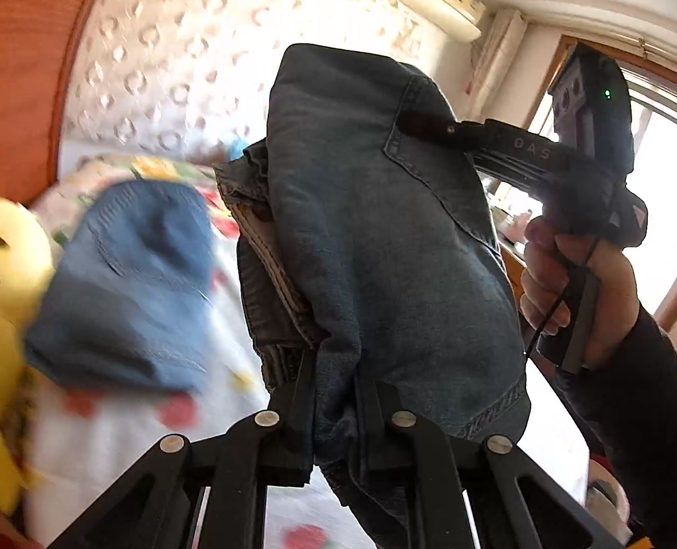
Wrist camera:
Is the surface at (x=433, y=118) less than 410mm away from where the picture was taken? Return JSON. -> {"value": true}
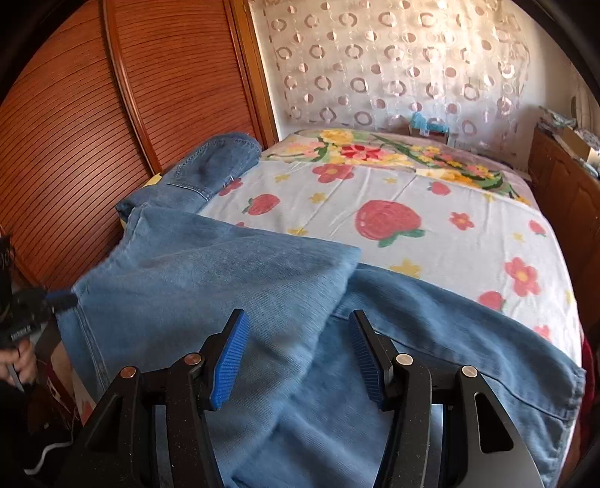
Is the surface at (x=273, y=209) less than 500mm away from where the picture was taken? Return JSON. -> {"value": true}
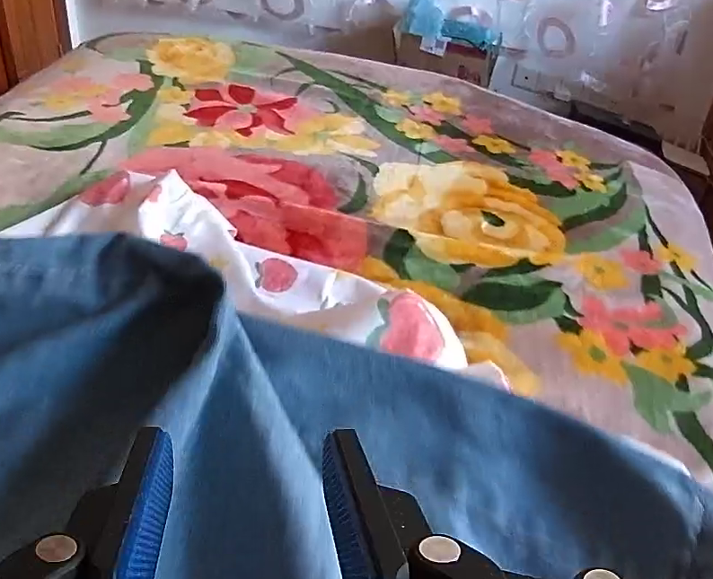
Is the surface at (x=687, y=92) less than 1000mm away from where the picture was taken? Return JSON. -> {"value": false}
